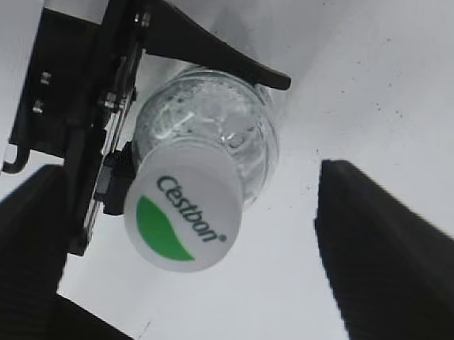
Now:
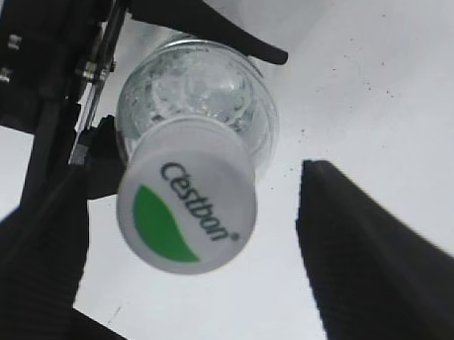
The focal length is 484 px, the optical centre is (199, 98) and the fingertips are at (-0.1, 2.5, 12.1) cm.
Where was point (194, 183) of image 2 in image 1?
[185, 193]
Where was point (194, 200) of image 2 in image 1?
[186, 208]
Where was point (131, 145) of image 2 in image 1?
[141, 164]
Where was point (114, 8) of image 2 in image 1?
[132, 44]
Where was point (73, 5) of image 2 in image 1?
[95, 44]
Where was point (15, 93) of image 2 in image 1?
[46, 122]
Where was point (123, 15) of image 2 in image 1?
[141, 50]
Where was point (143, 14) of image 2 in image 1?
[156, 50]
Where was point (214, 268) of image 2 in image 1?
[207, 266]
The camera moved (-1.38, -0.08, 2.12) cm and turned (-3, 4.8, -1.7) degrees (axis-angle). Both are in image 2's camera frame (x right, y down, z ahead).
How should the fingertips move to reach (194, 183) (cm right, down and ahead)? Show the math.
In image 1: (185, 193)
Lens distortion: small
With the camera's turn undone = (185, 193) rotated by (3, -4.8, 1.7) degrees = (142, 166)
Parallax in x = 142 − 194 = -52 px
Pixels from centre = 142 − 199 = -57 px
Depth = (focal length × move right − pixels from centre × move ahead) ÷ parallax = (484 × (-1.38) − (-57) × 2.12) ÷ (-52) = (-667.92 − (-120.84)) ÷ (-52) = -547.08 ÷ (-52) = 10.5 cm
Right of the camera = (x − centre x) × depth ÷ focal length = (194 − 199) × 10.5 ÷ 484 = -0.1 cm
Down from the camera = (y − centre y) × depth ÷ focal length = (183 − 98) × 10.5 ÷ 484 = 1.8 cm
From the fingertips = (right, down, depth) − fingertips = (-0.1, 1.8, 10.5) − (-0.1, 2.5, 12.1) = (0.0, -0.7, -1.6) cm
Between the fingers? maybe
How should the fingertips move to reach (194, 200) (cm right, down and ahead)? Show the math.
In image 1: (186, 208)
Lens distortion: small
With the camera's turn undone = (186, 208) rotated by (3, -4.8, 1.7) degrees = (143, 181)
Parallax in x = 143 − 194 = -51 px
Pixels from centre = 143 − 199 = -56 px
Depth = (focal length × move right − pixels from centre × move ahead) ÷ parallax = (484 × (-1.38) − (-56) × 2.12) ÷ (-51) = (-667.92 − (-118.72)) ÷ (-51) = -549.2 ÷ (-51) = 10.8 cm
Right of the camera = (x − centre x) × depth ÷ focal length = (194 − 199) × 10.8 ÷ 484 = -0.1 cm
Down from the camera = (y − centre y) × depth ÷ focal length = (200 − 98) × 10.8 ÷ 484 = 2.3 cm
From the fingertips = (right, down, depth) − fingertips = (-0.1, 2.3, 10.8) − (-0.1, 2.5, 12.1) = (0.0, -0.2, -1.3) cm
Between the fingers? yes
